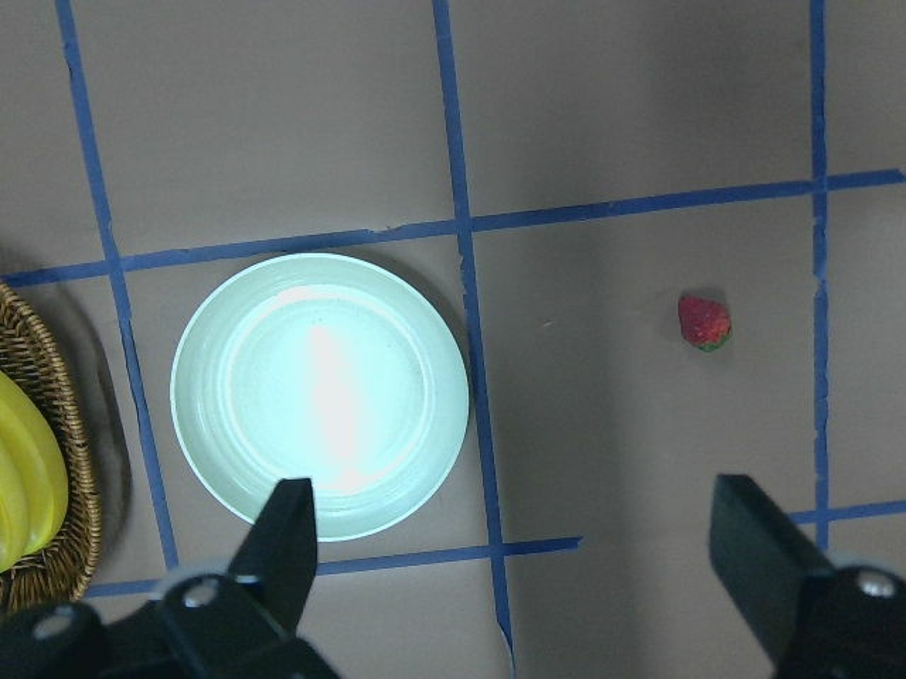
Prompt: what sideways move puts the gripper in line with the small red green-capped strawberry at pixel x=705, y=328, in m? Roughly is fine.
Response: 0.14 m to the right

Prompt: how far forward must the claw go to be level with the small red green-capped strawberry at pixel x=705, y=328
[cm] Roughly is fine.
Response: 27 cm

